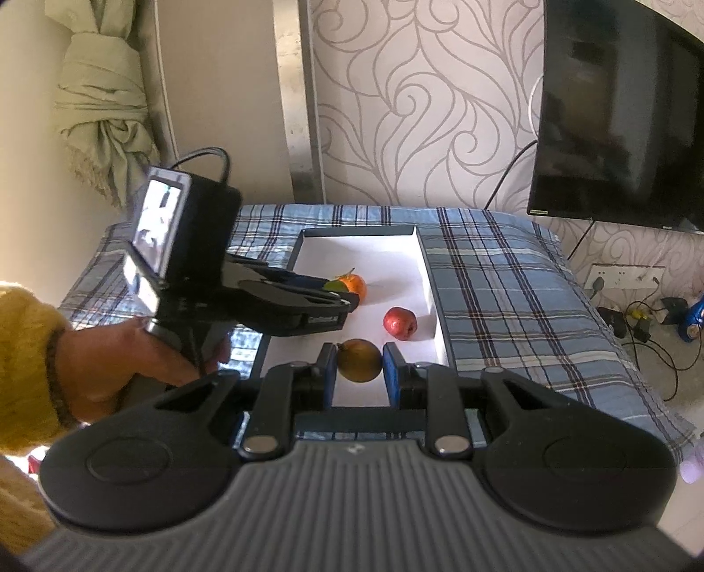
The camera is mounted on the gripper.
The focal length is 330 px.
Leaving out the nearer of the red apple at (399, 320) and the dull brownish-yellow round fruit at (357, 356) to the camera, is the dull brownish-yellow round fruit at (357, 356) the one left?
no
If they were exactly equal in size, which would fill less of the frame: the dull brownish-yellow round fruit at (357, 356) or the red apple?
the red apple
